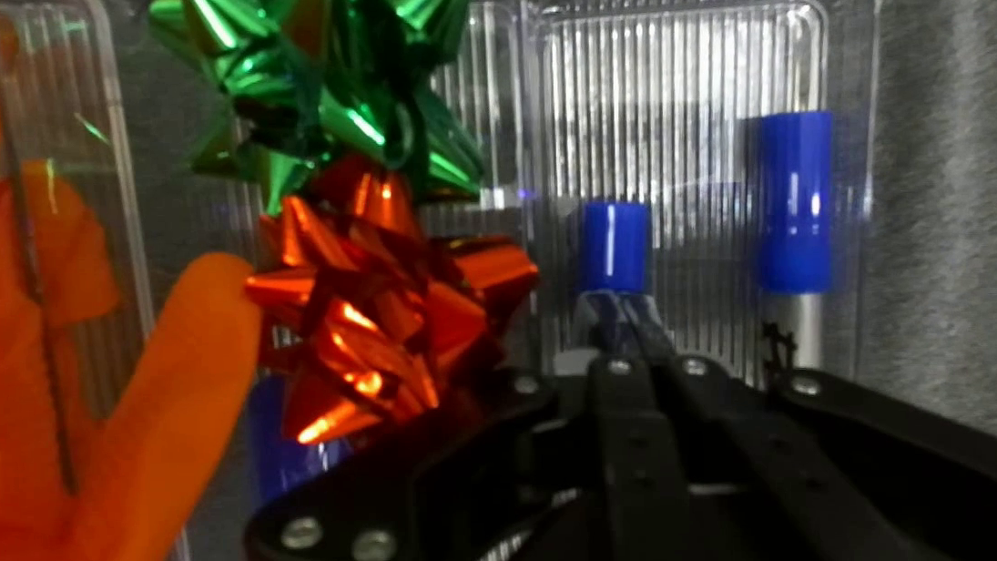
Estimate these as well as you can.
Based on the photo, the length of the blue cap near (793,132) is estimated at 4.4 cm.
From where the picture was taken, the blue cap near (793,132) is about 16.3 cm away.
